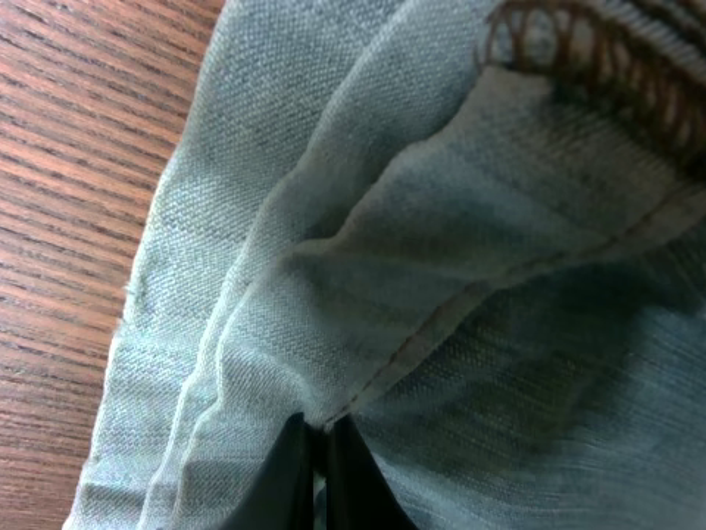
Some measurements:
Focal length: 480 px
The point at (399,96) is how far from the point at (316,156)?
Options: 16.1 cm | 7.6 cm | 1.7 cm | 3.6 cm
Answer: 1.7 cm
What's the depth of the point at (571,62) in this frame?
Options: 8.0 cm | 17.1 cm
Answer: 8.0 cm
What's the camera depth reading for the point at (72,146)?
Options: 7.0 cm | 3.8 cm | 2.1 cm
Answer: 7.0 cm
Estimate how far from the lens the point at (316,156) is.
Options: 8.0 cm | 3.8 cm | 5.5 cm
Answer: 8.0 cm
